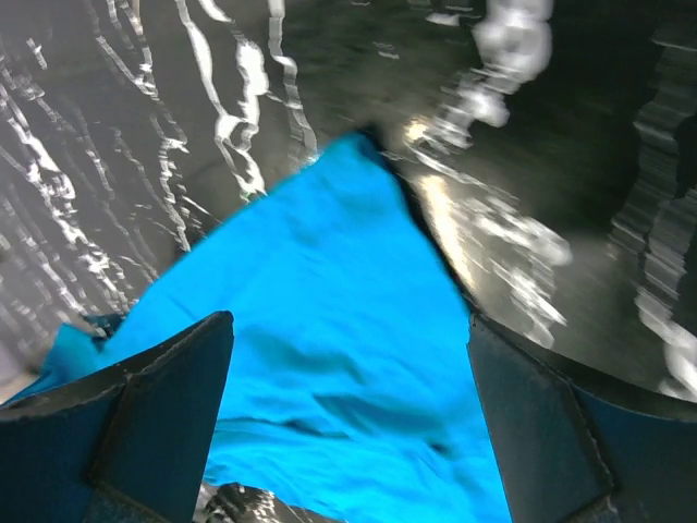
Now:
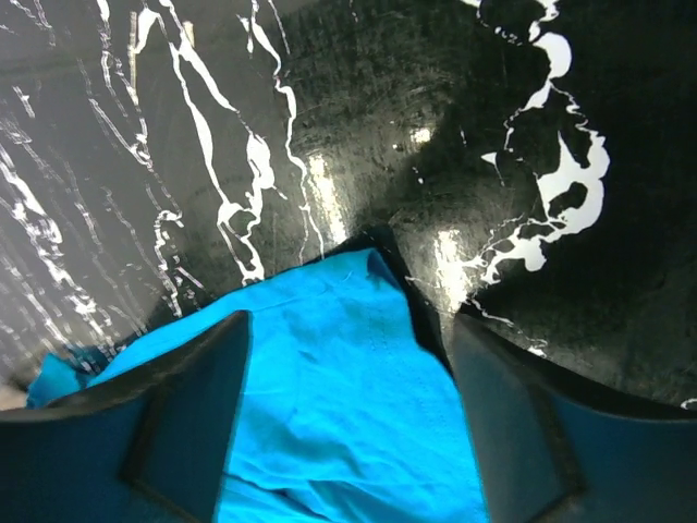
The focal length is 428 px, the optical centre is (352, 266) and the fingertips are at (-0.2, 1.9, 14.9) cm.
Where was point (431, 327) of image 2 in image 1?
[419, 204]
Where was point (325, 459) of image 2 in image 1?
[329, 371]
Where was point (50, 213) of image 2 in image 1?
[63, 167]
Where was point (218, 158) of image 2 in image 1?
[217, 73]
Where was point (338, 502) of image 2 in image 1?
[345, 414]
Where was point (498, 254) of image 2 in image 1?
[468, 116]
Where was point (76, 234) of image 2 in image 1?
[89, 185]
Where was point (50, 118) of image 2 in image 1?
[61, 65]
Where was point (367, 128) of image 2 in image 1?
[345, 13]
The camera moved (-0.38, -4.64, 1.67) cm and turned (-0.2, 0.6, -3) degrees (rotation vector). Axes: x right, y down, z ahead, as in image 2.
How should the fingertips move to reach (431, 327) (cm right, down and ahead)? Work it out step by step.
Same point in image 1: (419, 204)
Lens distortion: small
Corrected for the turn = (419, 204) rotated by (0.2, -0.6, 3) degrees = (418, 206)
Shift in y = 206 - 327 = -121 px
Pixels from centre = 206 - 266 = -60 px
Depth = (focal length * move down - pixels from centre * move ahead) / shift = (428 * (-4.64) - (-60) * 1.67) / (-121) = (-1985.92 - (-100.2)) / (-121) = -1885.72 / (-121) = 15.6 cm
Right of the camera = (x - centre x) * depth / focal length = (431 - 352) * 15.6 / 428 = 2.9 cm
Down from the camera = (y - centre y) * depth / focal length = (327 - 266) * 15.6 / 428 = 2.2 cm
From the fingertips = (right, down, depth) - fingertips = (2.9, 2.2, 15.6) - (-0.2, 1.9, 14.9) = (3.1, 0.3, 0.7) cm
Would closing now pinch that exact spot? maybe
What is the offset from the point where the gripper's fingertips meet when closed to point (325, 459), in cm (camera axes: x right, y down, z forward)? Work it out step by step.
Same point in image 1: (329, 371)
Lens distortion: small
Corrected for the turn = (329, 371) rotated by (0.2, -0.6, 3) degrees = (319, 368)
Shift in y = 368 - 459 = -91 px
Pixels from centre = 368 - 266 = 102 px
Depth = (focal length * move down - pixels from centre * move ahead) / shift = (428 * (-4.64) - 102 * 1.67) / (-91) = (-1985.92 - 170.34) / (-91) = -2156.26 / (-91) = 23.7 cm
Right of the camera ~ -1.6 cm
Down from the camera ~ 10.8 cm
From the fingertips = (right, down, depth) - fingertips = (-1.6, 10.8, 23.7) - (-0.2, 1.9, 14.9) = (-1.4, 8.9, 8.8) cm
Would closing now pinch that exact spot? no
